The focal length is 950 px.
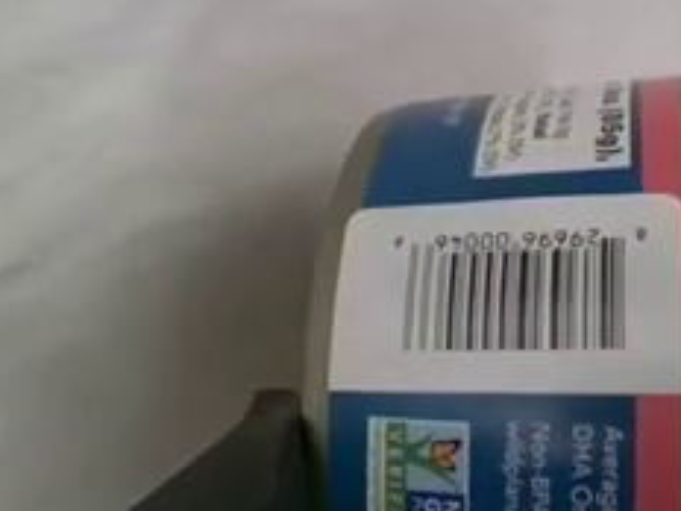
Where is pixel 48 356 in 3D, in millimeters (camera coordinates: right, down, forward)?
(-34, 12, 116)

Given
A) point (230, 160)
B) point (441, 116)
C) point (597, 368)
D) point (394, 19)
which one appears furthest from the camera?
point (394, 19)

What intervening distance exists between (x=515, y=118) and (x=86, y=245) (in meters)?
0.05

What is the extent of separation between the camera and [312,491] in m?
0.09

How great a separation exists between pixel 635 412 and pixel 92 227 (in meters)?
0.07

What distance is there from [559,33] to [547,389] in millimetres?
119

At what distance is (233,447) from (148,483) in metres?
0.04

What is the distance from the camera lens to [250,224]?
13.6 cm

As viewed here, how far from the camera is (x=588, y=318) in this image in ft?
0.27

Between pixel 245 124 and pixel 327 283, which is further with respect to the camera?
pixel 245 124

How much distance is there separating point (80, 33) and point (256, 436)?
2.24 inches

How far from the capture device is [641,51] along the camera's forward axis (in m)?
0.21

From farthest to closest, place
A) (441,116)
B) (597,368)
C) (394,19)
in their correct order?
1. (394,19)
2. (441,116)
3. (597,368)

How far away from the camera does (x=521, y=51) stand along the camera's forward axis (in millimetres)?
177

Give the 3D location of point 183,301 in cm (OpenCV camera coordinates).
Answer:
(-2.1, 0.6, 12.8)

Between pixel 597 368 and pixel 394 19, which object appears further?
pixel 394 19

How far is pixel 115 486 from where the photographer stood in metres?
0.12

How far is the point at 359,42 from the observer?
15.0cm

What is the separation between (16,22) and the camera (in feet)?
0.37

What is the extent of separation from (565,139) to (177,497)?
51mm

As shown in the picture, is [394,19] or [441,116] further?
[394,19]

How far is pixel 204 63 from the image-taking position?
130 millimetres

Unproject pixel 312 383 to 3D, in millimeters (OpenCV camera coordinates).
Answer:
(-3, 12, 93)
